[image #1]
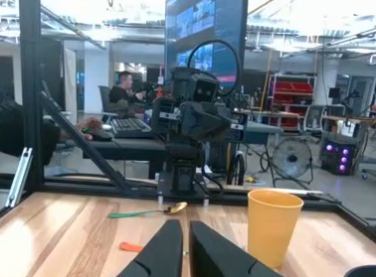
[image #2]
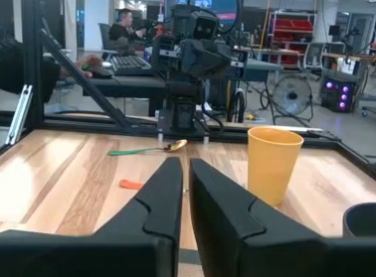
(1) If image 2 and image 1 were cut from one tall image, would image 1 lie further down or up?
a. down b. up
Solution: b
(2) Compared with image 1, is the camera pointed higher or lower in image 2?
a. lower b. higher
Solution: a
